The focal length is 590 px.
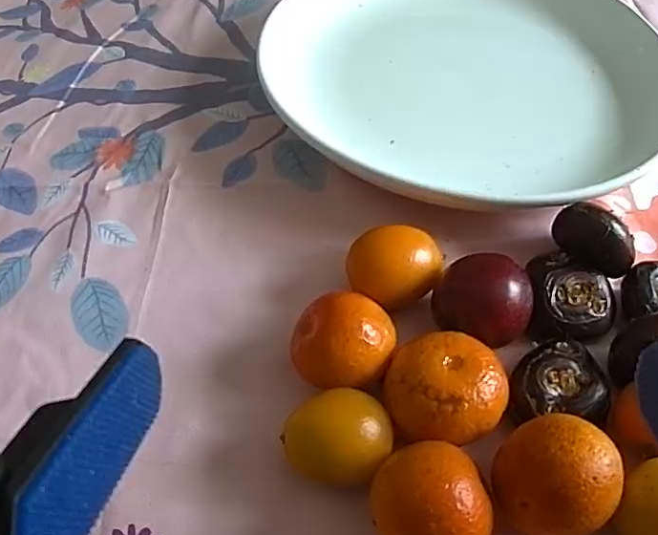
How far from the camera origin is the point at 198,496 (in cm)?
20.9

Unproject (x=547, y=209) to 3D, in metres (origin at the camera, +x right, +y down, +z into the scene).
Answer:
(0.110, -0.028, 0.281)

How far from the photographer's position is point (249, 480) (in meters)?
0.213

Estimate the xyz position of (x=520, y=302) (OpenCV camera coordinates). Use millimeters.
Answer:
(74, 15, 221)

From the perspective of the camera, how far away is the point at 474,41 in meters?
0.359

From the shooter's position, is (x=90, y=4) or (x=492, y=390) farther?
(x=90, y=4)

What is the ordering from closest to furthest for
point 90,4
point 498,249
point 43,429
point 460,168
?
point 43,429, point 498,249, point 460,168, point 90,4

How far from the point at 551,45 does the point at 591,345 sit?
0.736ft

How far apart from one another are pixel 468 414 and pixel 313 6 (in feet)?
0.926

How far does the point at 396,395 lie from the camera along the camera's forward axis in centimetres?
20.5

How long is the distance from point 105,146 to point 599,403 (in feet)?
0.963

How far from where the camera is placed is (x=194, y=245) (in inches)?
11.06

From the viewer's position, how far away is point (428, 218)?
282 mm

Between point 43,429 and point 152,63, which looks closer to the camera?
point 43,429

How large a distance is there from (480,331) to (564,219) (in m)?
0.067

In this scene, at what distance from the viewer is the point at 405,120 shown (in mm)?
316

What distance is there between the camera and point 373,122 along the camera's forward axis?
316mm
